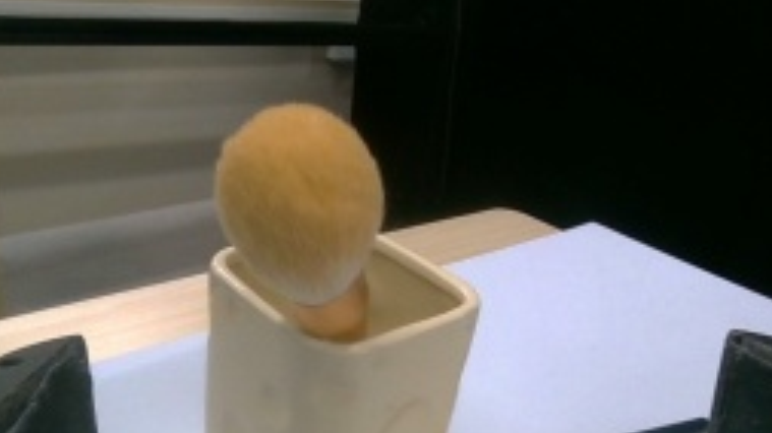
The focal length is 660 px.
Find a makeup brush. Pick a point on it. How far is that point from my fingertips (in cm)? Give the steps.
Where the fingertips would meet: pixel (392, 361), depth: about 11.4 cm
Makeup brush: pixel (297, 172), depth: about 15.7 cm
Ahead = object depth - fingertip depth = 15.7 - 11.4 = 4.3 cm
Right of the fingertips: about -1.9 cm
Down from the fingertips: about -4.2 cm
Distance = sqrt(ahead^2 + right^2 + down^2) = sqrt(4.3^2 + (-1.9)^2 + (-4.2)^2) = 6.3 cm
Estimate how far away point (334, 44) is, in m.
1.231
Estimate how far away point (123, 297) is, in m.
0.467
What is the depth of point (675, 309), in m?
0.505
